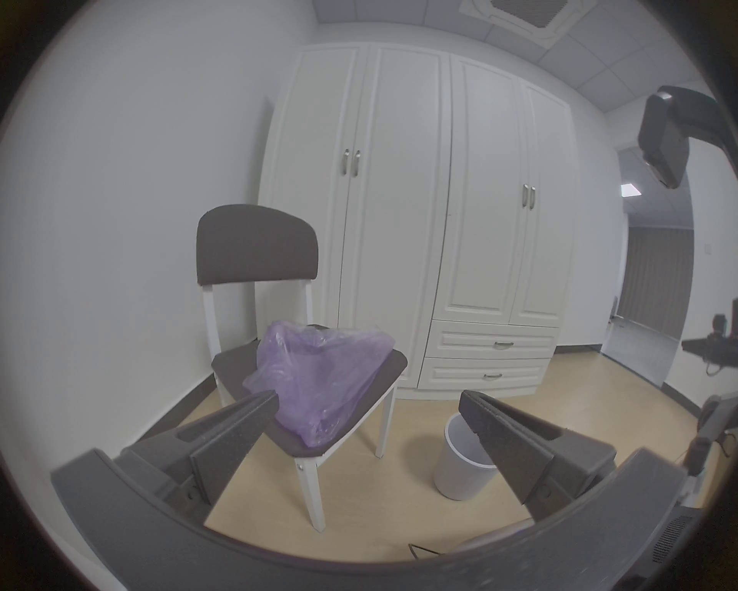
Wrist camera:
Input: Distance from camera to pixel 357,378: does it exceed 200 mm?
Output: Yes.
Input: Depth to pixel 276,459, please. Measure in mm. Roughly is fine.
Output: It's about 527 mm away.
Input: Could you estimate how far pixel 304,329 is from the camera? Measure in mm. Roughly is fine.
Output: I'd say 477 mm.
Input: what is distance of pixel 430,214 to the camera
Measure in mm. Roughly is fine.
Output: The depth is 737 mm.
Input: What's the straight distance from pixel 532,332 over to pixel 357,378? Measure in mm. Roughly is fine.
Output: ~976 mm
